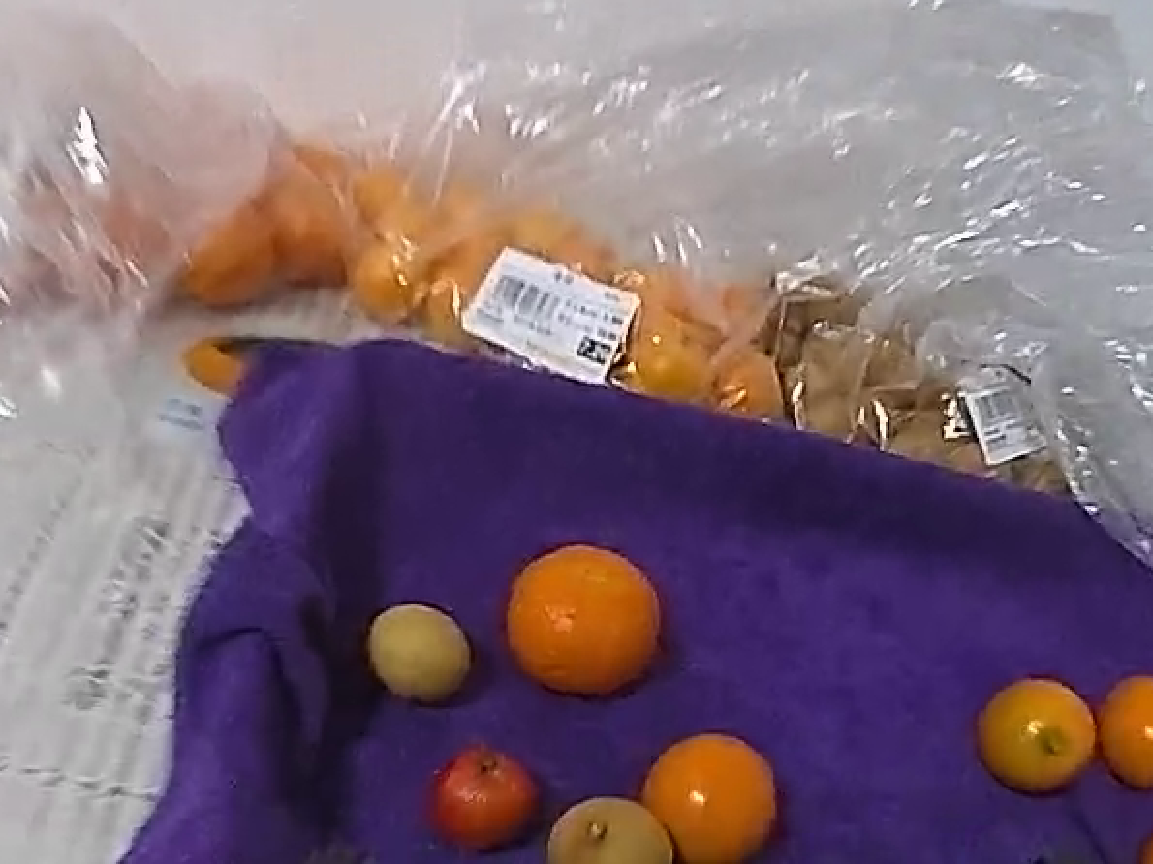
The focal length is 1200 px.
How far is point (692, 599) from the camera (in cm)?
36.0
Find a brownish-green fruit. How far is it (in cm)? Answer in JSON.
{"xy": [611, 855], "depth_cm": 25.6}
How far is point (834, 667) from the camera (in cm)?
35.7
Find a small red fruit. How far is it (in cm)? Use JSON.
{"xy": [485, 797], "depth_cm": 26.0}
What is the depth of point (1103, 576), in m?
0.41
